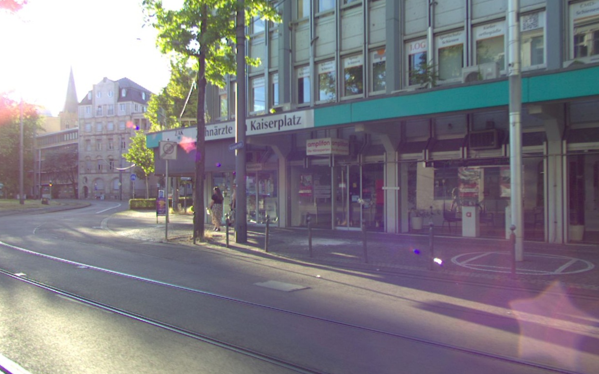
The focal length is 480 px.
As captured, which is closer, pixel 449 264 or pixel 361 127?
pixel 449 264

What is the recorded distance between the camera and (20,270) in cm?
1063

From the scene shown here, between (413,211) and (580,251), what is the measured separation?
473 cm

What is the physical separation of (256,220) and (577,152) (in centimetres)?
1144

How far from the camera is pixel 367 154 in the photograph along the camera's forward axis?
1668 centimetres

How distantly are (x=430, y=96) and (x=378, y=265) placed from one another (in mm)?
6163

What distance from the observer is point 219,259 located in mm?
13146

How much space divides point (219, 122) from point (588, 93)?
1530cm

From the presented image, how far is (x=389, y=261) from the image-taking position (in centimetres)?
1198

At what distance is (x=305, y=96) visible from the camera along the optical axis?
21.5 meters

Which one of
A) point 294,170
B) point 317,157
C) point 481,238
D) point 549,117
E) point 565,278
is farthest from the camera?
point 294,170

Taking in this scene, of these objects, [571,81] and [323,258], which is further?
[323,258]

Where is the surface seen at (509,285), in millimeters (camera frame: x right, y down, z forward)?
(3801, 1737, 8976)

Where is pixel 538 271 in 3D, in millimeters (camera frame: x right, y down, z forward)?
(4943, 1701, 10314)

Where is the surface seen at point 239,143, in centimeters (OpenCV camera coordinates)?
(-179, -126, 1419)

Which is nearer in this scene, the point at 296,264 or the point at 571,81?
the point at 571,81

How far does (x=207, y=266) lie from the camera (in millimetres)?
11646

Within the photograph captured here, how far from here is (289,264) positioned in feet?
39.2

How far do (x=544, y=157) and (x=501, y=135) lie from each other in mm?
1413

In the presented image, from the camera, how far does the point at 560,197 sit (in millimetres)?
12604

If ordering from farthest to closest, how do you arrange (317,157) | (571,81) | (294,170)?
(294,170)
(317,157)
(571,81)

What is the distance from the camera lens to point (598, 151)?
12263 mm

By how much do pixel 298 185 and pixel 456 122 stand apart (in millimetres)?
7911
